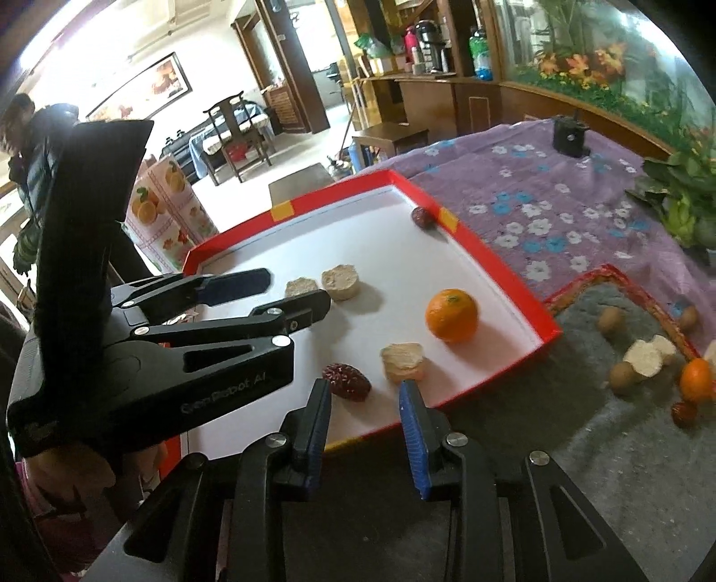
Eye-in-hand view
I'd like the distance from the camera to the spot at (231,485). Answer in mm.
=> approx. 60mm
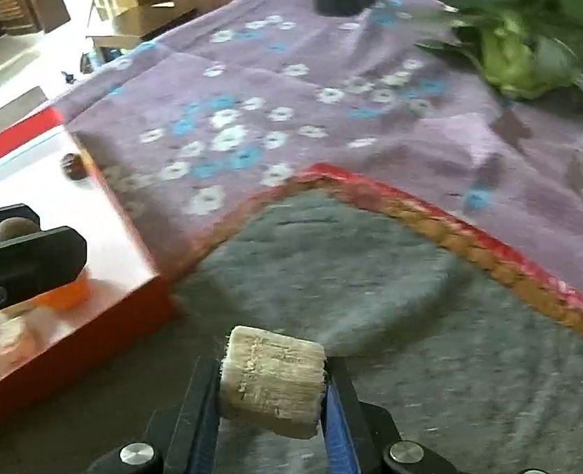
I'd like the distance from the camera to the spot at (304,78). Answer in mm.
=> approx. 364mm
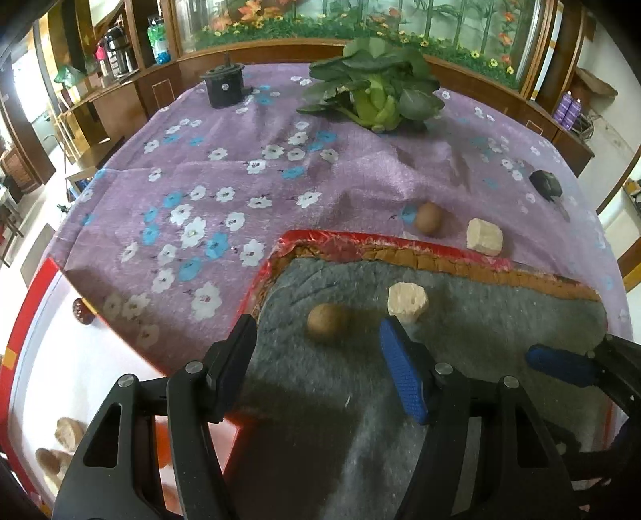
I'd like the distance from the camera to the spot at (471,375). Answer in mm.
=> approx. 127mm
